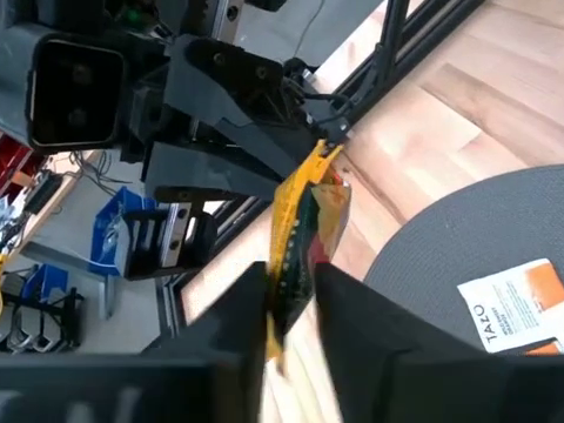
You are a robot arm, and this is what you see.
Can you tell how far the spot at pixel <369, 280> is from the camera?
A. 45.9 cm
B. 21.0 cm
A
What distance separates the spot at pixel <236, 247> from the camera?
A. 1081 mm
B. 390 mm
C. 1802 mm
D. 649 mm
D
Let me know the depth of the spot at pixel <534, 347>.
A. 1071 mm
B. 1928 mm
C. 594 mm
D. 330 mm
D
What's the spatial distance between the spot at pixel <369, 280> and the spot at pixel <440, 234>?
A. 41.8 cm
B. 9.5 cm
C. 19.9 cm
B
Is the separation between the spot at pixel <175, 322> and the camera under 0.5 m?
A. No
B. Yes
A
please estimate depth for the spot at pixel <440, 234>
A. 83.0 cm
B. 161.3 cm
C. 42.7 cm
C
